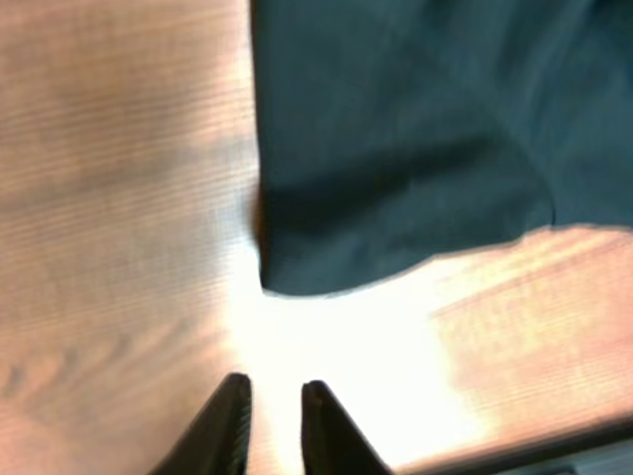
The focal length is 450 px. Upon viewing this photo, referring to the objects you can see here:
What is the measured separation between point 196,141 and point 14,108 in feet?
0.230

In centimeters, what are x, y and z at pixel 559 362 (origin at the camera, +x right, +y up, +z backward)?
(16.2, -8.4, -31.3)

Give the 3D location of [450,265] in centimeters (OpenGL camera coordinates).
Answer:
(7.2, -1.5, -24.8)

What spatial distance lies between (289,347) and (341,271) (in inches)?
2.47

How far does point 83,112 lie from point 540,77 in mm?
192

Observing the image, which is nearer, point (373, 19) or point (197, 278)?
point (373, 19)

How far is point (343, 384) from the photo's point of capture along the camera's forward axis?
11.17 inches

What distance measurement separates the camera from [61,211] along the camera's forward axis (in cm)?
18.8

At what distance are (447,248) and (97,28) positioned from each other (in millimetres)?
185

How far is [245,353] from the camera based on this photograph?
0.253 metres

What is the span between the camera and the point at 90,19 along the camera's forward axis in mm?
153

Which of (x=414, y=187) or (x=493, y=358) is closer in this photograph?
(x=414, y=187)

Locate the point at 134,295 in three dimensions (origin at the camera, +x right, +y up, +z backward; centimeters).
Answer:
(-9.2, -2.9, -21.8)

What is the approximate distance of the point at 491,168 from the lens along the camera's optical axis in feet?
0.718

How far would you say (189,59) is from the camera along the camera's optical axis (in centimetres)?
16.8

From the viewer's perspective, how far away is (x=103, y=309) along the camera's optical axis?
21.9 cm

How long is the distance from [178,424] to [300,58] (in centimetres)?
22.8

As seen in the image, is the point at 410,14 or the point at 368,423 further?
the point at 368,423

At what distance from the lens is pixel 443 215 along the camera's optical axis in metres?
0.225

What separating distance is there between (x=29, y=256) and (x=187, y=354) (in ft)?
0.318

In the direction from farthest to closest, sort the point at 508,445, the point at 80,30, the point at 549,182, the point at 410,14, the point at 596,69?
the point at 508,445 → the point at 549,182 → the point at 596,69 → the point at 410,14 → the point at 80,30

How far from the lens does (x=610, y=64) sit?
0.671ft

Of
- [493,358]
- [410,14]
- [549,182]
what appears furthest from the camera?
[493,358]
